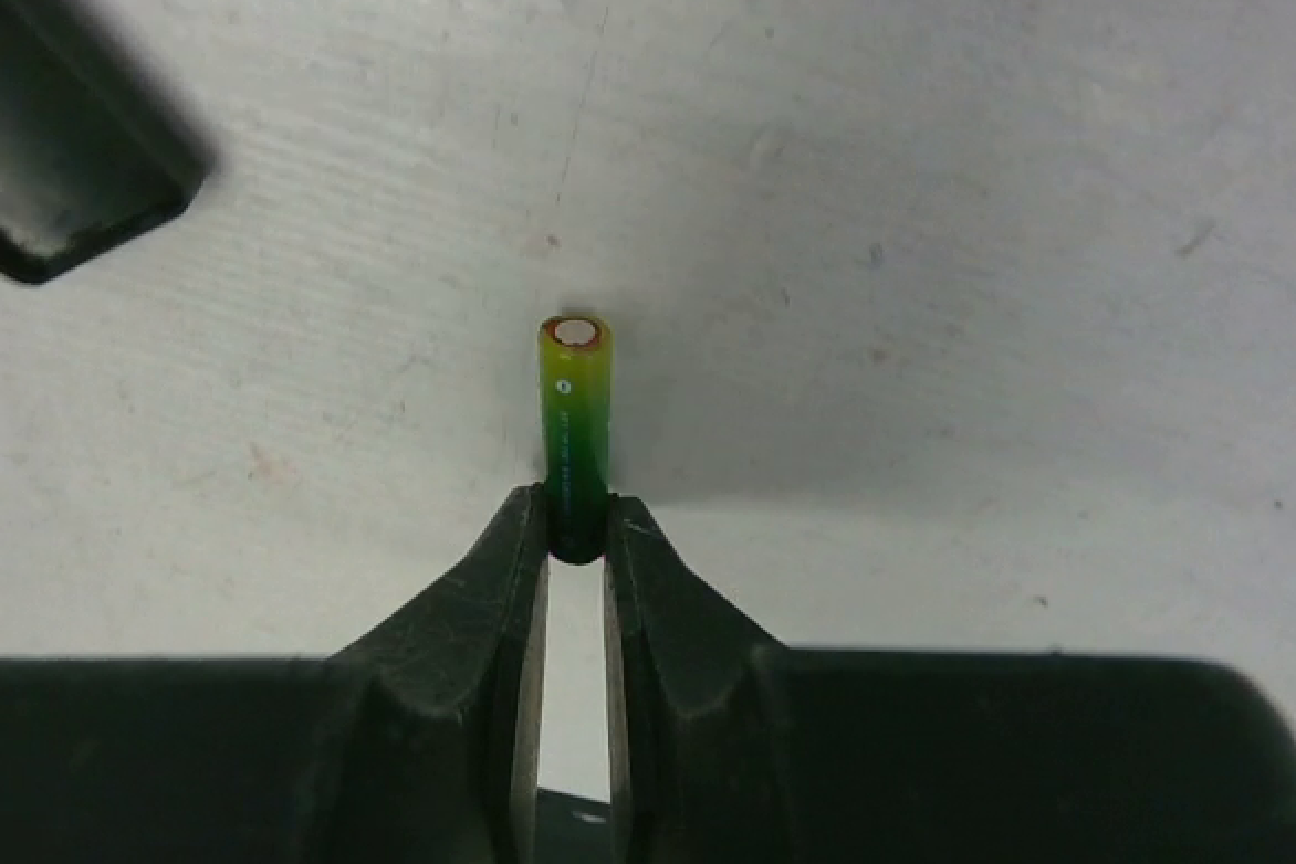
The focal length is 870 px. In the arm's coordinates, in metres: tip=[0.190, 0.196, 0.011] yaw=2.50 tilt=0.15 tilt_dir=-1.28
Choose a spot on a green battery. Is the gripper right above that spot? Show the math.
Green battery: pixel (576, 343)
Spot straight below the gripper: (575, 510)
Offset right in the picture ≈ 0.001 m
Offset up in the picture ≈ 0.039 m
Picture right, in the arm's axes = (cos(yaw), sin(yaw)) = (cos(2.50), sin(2.50)) = (-0.801, 0.598)
Picture up, in the arm's axes = (-sin(yaw), cos(yaw)) = (-0.598, -0.801)
Move = offset right · picture right + offset up · picture up = 0.001 · (-0.801, 0.598) + 0.039 · (-0.598, -0.801) = (-0.024, -0.031) m
Target = tip + move = (0.190, 0.196) + (-0.024, -0.031) = (0.166, 0.165) m
Length of the move = √((-0.024)² + (-0.031)²) = 0.039 m
Lined up (within 0.02 m)? 0.039 ≥ 0.02, so no
